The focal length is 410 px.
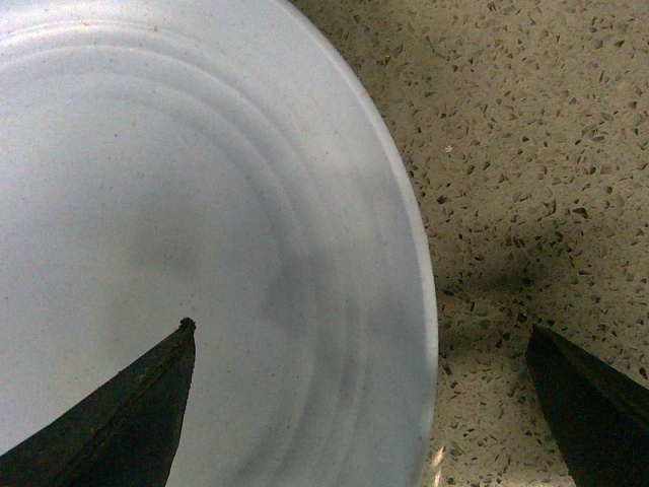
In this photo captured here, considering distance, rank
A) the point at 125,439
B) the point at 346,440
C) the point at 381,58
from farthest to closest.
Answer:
the point at 381,58 → the point at 346,440 → the point at 125,439

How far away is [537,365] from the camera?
98 millimetres

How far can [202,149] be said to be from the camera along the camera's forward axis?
11.6 centimetres

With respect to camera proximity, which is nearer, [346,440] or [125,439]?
[125,439]

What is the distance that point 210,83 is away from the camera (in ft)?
0.372

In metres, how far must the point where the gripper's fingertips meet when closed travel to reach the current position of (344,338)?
0.004

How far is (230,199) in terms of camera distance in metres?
0.115

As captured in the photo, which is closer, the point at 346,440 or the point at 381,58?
the point at 346,440

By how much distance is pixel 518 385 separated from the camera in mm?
107

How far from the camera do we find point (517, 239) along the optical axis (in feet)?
0.361

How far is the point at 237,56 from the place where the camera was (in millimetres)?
106

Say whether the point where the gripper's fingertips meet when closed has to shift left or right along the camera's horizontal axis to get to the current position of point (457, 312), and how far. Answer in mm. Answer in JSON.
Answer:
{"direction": "right", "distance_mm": 29}

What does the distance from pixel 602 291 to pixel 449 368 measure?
4.5 cm

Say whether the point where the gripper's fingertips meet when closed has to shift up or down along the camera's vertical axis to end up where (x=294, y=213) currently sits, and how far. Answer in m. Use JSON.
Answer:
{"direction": "up", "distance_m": 0.032}

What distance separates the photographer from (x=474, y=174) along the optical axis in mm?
113

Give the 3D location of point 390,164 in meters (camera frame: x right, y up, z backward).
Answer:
(0.014, 0.018, -0.088)

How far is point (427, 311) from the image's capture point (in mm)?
82

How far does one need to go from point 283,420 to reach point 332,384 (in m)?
0.019

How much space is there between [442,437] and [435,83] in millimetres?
100

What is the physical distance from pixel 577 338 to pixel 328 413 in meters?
0.069

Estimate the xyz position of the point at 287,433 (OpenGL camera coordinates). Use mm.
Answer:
(-10, -51, -110)

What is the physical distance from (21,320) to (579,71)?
0.577 feet

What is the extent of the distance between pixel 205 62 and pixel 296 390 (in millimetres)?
94

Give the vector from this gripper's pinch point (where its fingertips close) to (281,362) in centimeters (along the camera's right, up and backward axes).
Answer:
(-2.0, -0.9, -1.1)

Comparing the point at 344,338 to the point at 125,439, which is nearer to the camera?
the point at 125,439

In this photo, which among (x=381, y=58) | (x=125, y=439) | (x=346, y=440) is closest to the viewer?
(x=125, y=439)

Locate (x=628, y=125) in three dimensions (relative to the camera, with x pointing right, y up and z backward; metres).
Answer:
(0.083, 0.034, -0.109)
